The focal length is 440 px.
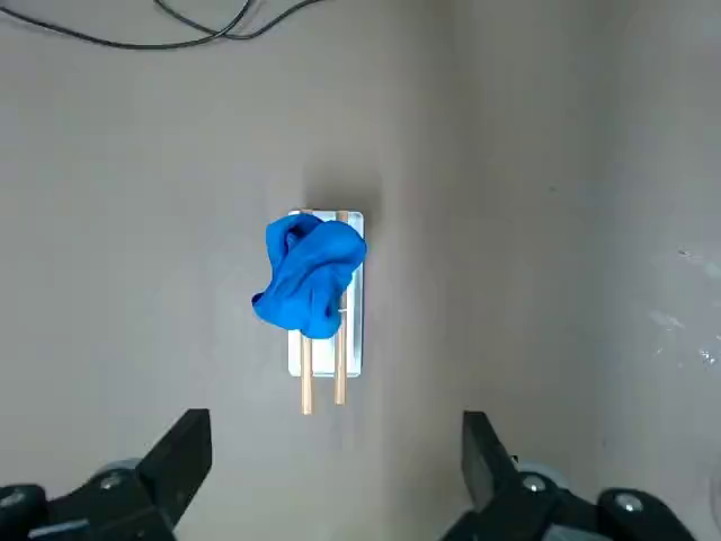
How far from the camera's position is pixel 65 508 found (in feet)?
0.314

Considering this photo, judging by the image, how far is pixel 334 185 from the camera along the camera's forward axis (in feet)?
2.029

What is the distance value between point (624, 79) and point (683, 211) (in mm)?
207

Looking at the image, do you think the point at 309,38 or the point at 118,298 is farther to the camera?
the point at 118,298

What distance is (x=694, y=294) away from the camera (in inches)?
25.32

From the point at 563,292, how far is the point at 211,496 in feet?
2.026

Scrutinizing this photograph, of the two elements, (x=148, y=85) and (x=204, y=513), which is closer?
(x=148, y=85)

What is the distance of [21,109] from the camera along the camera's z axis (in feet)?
1.965

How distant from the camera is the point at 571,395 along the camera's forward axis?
2.166 feet

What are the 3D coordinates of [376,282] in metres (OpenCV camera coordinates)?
(0.021, 0.008, 0.636)

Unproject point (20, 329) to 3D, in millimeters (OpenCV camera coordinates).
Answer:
(-501, 78, 635)

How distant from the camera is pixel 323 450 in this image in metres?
0.665

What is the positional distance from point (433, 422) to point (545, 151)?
0.429 meters

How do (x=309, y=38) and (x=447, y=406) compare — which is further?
(x=447, y=406)

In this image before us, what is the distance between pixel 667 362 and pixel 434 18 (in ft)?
1.993

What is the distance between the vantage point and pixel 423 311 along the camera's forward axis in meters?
0.642

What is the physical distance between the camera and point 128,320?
2.087 ft

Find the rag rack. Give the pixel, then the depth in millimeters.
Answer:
(327,349), 609 millimeters
